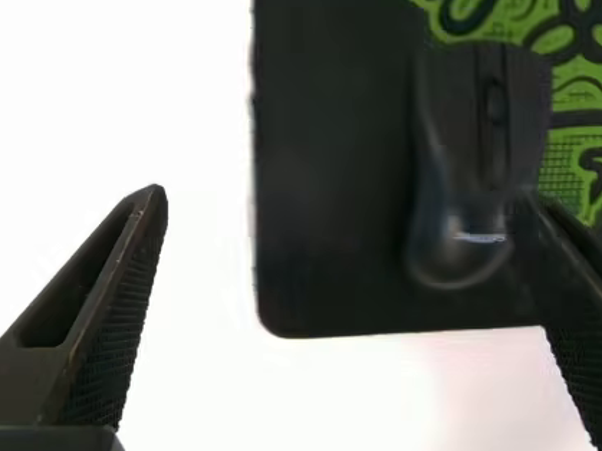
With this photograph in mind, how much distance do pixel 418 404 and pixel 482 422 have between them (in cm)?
4.0

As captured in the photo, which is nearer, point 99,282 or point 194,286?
point 99,282

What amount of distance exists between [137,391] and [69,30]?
16.8 centimetres

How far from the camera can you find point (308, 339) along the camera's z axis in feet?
0.762

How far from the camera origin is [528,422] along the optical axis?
26.0 cm

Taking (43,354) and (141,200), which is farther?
(141,200)

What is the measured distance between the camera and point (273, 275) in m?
0.219

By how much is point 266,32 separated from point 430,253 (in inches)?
4.87

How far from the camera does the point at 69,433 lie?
63 millimetres

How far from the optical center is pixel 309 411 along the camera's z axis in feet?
0.803

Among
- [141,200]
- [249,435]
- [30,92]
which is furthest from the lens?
[249,435]

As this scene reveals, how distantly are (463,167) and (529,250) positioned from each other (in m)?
0.102

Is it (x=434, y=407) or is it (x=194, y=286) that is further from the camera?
(x=434, y=407)

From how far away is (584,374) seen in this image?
0.085 metres

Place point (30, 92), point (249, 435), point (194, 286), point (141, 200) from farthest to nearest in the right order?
point (249, 435) → point (194, 286) → point (30, 92) → point (141, 200)

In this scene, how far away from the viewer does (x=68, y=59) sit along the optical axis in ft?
0.610

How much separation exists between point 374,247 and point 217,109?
0.095 metres

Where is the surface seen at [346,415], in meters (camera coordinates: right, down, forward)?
(0.024, 0.101, 0.247)

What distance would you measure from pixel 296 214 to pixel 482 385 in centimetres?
14.0

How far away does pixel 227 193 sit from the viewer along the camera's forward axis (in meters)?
0.207

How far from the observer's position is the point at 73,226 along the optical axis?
20.5 cm

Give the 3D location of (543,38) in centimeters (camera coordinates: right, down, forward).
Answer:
(10.5, -8.1, 19.8)

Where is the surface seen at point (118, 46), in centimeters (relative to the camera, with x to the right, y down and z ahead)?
(-7.4, -7.3, 18.6)
